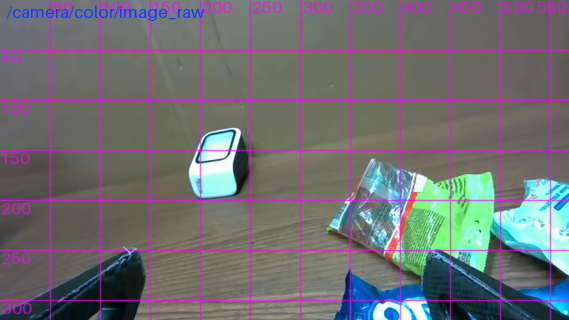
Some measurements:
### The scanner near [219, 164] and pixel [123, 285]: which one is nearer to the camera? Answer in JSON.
{"result": "pixel [123, 285]"}

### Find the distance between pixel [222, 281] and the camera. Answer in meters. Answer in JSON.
{"result_m": 0.346}

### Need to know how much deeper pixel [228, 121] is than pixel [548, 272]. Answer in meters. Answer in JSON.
{"result_m": 0.382}

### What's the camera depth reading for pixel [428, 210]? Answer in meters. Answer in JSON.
{"result_m": 0.296}

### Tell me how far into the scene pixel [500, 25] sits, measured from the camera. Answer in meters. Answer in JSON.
{"result_m": 0.502}

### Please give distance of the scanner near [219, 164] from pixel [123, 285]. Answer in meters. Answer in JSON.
{"result_m": 0.435}

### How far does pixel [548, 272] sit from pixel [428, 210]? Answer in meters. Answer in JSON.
{"result_m": 0.108}

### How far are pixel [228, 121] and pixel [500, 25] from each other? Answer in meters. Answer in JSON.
{"result_m": 0.544}

